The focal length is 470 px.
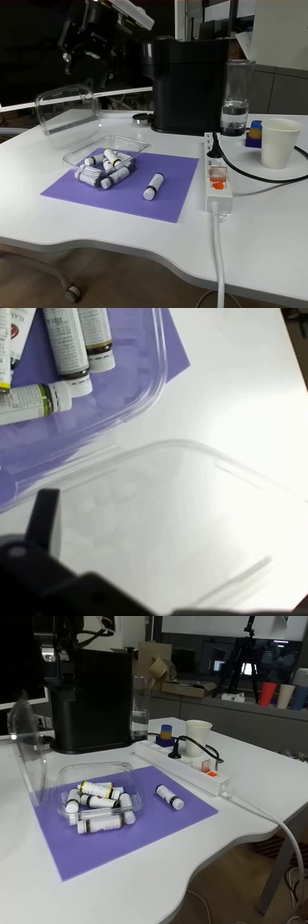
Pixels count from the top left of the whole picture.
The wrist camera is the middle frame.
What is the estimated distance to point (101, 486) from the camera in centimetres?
41.6

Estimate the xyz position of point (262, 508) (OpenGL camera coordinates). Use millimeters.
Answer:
(118, -52, -543)

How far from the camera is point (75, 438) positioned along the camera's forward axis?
386 millimetres

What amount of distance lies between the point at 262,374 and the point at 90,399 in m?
0.196

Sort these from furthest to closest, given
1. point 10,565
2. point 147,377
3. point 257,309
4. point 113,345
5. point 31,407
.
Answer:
point 257,309 > point 147,377 > point 113,345 > point 31,407 > point 10,565

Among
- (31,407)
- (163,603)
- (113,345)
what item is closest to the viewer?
(31,407)

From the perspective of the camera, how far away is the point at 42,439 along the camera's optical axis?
36.7 centimetres

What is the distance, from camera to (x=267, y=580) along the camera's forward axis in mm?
583

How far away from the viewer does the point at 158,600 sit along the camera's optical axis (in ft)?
1.617

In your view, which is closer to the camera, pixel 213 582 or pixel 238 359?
pixel 238 359

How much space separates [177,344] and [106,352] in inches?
3.44

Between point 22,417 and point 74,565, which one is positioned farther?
point 74,565

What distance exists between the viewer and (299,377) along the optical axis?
1.712 ft

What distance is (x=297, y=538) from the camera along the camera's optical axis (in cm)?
59.3

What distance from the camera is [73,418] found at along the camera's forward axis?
37.9cm

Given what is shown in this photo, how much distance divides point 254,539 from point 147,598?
0.145m

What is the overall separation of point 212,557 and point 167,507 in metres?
0.093

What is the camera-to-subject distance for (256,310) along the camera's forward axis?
463mm

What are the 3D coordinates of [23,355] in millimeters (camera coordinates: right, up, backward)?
(-96, 78, -337)

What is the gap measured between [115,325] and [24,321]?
8.9cm

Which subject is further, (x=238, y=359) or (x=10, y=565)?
(x=238, y=359)

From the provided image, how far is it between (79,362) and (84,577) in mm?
267

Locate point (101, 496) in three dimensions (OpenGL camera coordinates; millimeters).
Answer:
(-48, -31, -419)
